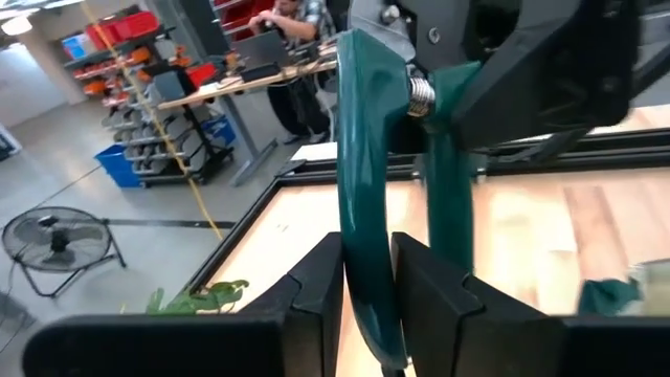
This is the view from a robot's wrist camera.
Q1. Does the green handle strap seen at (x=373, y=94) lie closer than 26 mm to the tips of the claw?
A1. No

